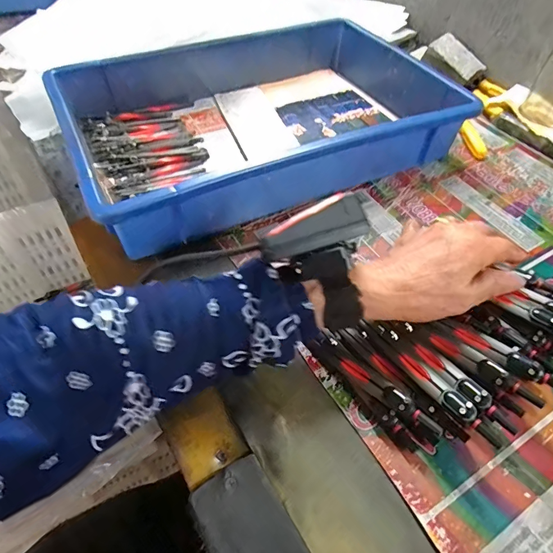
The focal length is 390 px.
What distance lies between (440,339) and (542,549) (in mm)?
138

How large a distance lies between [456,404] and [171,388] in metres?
0.188

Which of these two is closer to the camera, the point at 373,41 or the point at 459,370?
the point at 459,370

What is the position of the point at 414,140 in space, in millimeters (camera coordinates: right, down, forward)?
(151, -149, 425)

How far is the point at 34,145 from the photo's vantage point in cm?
48.0

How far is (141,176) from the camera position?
43.1 cm

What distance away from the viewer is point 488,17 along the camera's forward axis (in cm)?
56.7

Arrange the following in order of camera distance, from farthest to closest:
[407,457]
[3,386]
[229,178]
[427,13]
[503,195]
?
[427,13]
[503,195]
[229,178]
[407,457]
[3,386]

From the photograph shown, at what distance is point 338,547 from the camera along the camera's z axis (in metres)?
0.238

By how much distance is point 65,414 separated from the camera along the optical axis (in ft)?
0.731

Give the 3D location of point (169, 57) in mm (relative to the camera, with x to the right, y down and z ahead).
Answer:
(-136, -279, 496)

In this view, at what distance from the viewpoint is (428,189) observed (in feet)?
1.484

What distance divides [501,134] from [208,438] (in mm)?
531

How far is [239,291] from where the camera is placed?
0.829 feet

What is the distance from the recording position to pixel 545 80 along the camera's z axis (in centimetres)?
49.5

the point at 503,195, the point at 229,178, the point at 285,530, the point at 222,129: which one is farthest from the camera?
the point at 222,129

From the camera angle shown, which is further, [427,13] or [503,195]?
[427,13]

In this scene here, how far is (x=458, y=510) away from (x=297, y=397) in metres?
0.125

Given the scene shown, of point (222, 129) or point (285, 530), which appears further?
point (222, 129)

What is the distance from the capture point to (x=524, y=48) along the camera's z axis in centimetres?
54.2

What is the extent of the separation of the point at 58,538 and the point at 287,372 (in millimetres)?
308

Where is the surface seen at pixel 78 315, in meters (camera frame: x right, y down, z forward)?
(-0.114, 0.022, 0.224)
